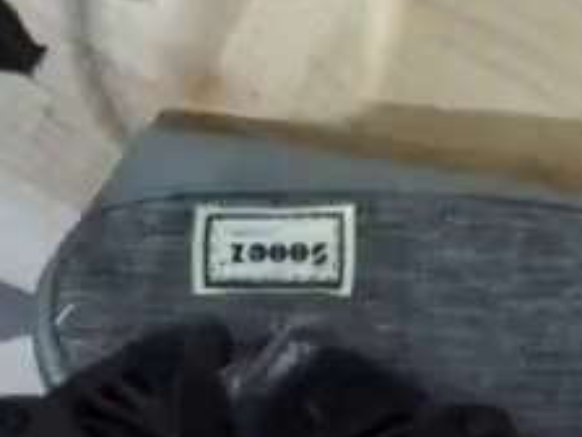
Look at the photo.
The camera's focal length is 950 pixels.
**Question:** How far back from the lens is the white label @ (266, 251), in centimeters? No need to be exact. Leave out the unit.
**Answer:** 22

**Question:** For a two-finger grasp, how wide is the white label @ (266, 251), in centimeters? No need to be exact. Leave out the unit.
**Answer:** 2

